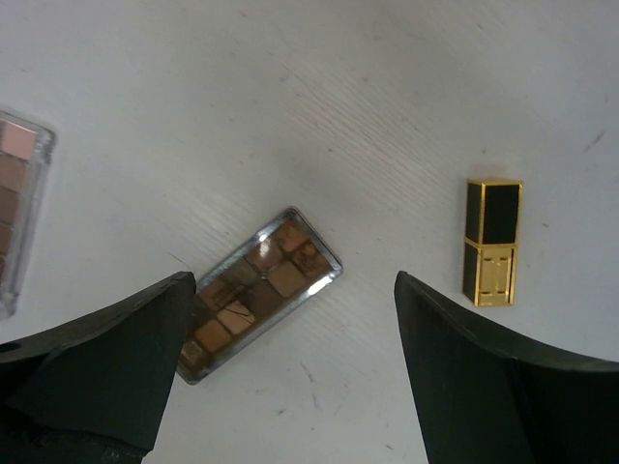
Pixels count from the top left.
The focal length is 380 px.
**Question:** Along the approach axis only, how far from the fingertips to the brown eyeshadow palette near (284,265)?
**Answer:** 5.4 centimeters

